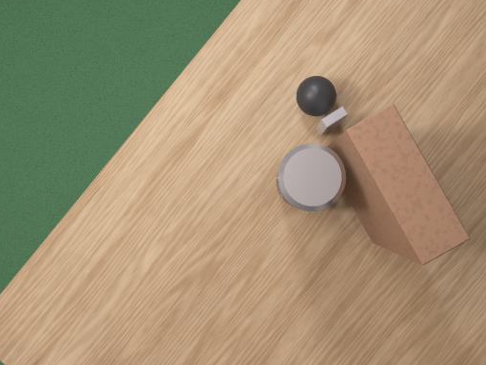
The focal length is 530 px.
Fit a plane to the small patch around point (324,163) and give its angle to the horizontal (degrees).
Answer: 0
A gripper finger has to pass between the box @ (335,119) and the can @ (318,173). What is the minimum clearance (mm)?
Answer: 24
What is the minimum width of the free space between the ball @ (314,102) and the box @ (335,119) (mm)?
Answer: 5
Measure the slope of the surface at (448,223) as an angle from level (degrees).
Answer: 0
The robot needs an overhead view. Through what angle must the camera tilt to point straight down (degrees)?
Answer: 3
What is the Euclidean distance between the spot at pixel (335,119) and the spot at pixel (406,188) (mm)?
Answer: 140
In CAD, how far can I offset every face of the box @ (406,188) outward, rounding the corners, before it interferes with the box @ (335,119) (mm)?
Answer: 15
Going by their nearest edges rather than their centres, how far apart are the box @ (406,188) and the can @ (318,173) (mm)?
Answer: 5
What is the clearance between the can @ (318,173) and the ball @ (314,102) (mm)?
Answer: 39
